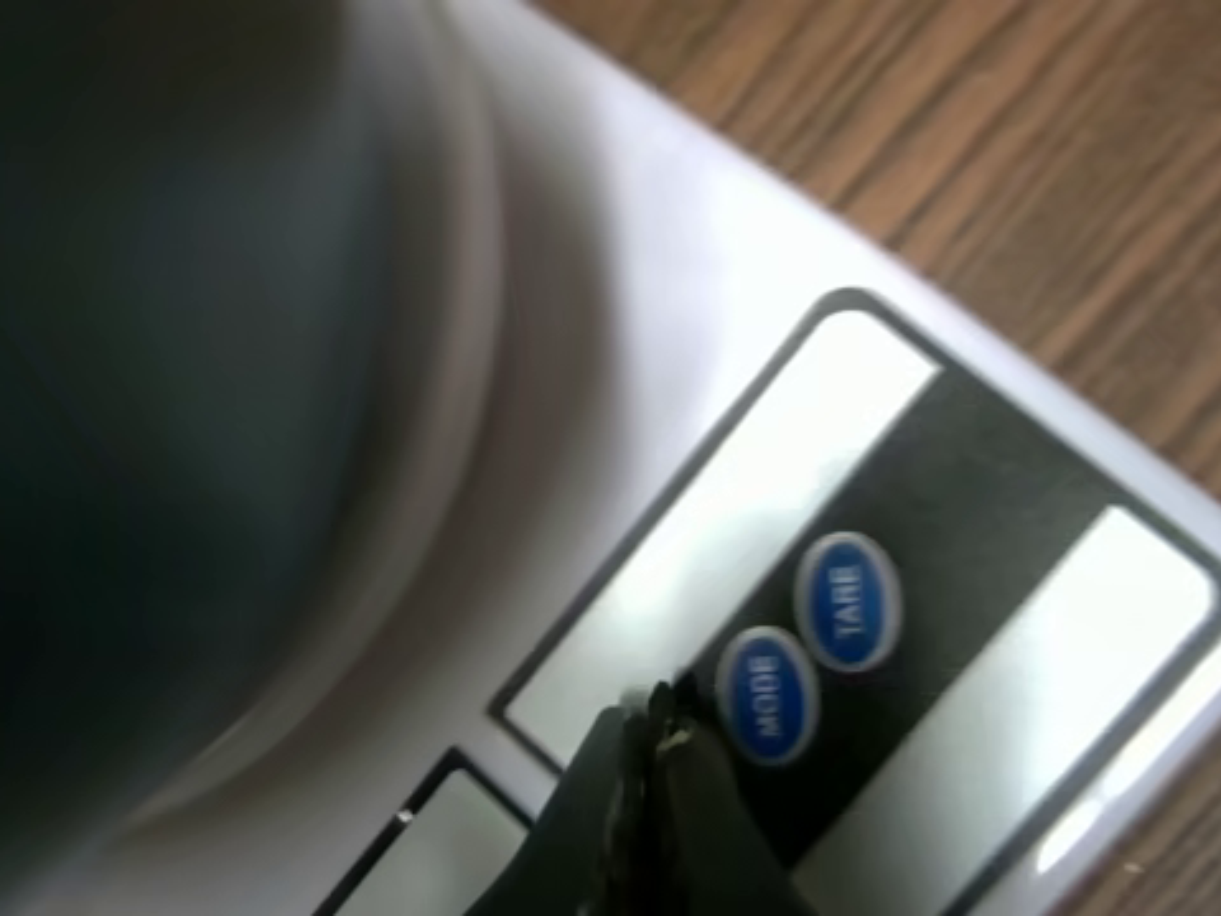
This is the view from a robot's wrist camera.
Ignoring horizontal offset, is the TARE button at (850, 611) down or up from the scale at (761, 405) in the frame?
down

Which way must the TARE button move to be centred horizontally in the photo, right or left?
left

